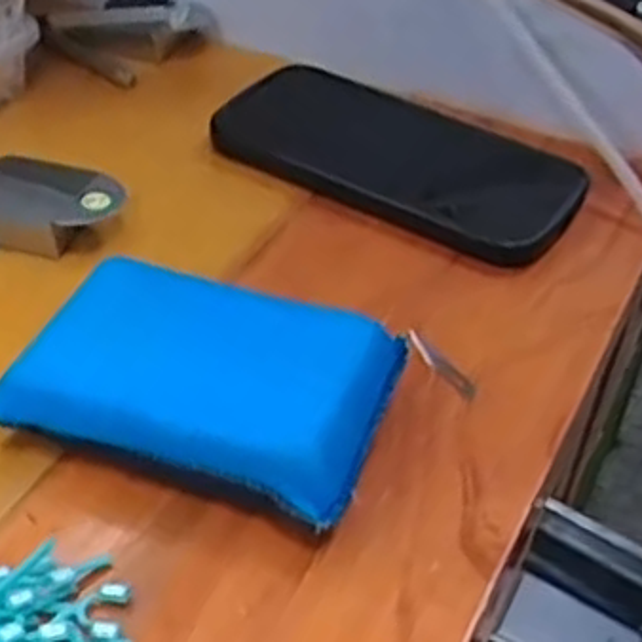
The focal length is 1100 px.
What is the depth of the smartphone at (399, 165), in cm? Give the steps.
Opposite edges: (227, 101), (566, 227)
Actual span parallel to the image plane ≈ 16.0 cm
Span in the image = √((566 − 227)² + (227 − 101)²) = 362 px
Depth = focal length × actual span ÷ span in the image = 1100 × 16.0 ÷ 362 = 48.6 cm
